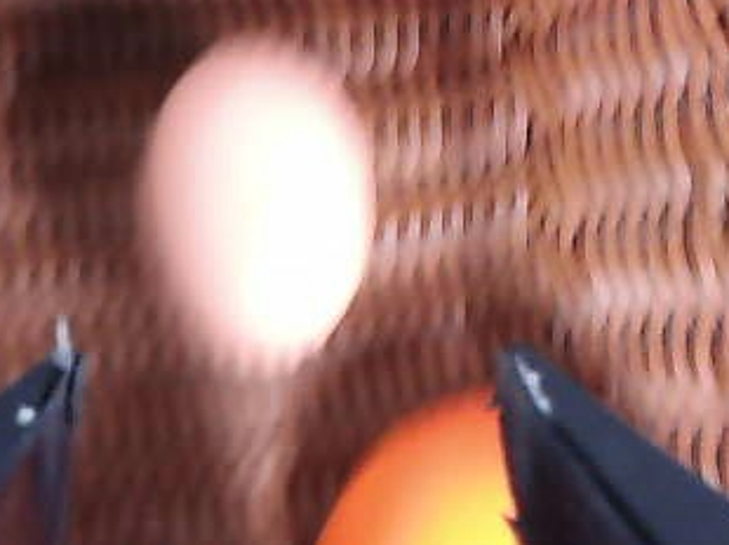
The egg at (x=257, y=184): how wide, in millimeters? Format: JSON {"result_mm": 46}
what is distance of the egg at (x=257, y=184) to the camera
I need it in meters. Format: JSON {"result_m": 0.197}
